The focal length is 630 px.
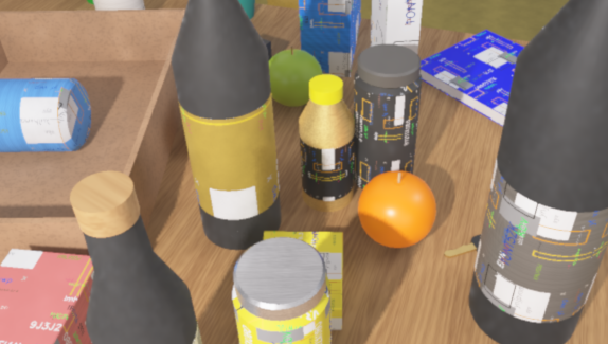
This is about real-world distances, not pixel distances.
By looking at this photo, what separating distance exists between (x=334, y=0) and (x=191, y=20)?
1.039 ft

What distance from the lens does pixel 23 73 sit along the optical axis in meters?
0.835

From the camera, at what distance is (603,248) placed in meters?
0.432

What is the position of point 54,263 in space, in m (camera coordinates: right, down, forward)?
(-0.193, 0.070, 0.501)

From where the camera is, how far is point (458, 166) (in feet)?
2.193

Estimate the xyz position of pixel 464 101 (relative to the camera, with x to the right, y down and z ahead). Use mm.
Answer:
(194, -86, 754)

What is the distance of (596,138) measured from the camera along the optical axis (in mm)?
357

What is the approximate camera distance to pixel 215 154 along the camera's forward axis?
516 mm

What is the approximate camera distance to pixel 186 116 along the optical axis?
19.96 inches

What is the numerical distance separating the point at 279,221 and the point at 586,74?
1.097ft

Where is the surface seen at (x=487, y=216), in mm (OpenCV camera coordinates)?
(135, 33, 462)

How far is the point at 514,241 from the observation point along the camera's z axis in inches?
17.13

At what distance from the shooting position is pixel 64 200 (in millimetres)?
647

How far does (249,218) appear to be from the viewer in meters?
0.567
